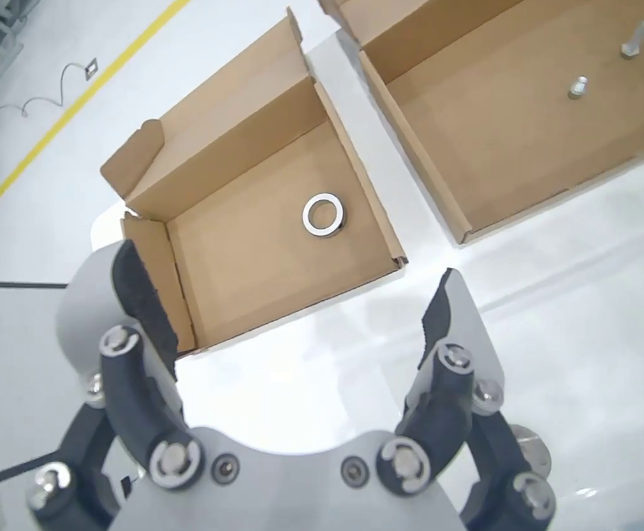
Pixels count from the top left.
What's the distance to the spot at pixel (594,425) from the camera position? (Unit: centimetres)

26.9 centimeters

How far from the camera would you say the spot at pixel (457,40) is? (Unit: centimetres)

33.2 centimeters

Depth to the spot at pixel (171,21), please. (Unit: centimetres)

151.8 centimeters

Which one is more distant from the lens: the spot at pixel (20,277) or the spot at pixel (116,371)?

The spot at pixel (20,277)

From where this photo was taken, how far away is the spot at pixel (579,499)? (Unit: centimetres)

26.6 centimeters

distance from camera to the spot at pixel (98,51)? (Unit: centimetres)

172.6 centimeters

